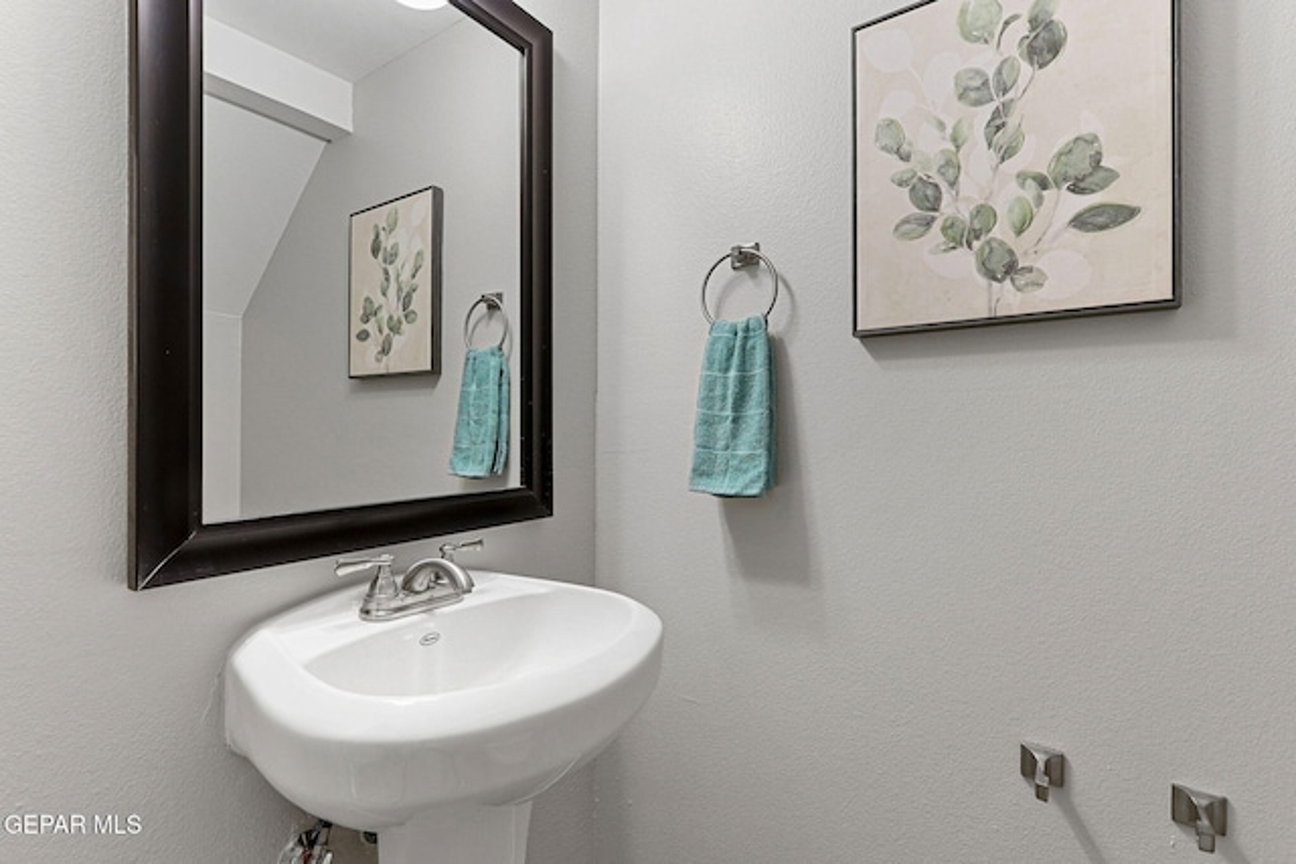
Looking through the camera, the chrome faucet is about 1.15 meters away.
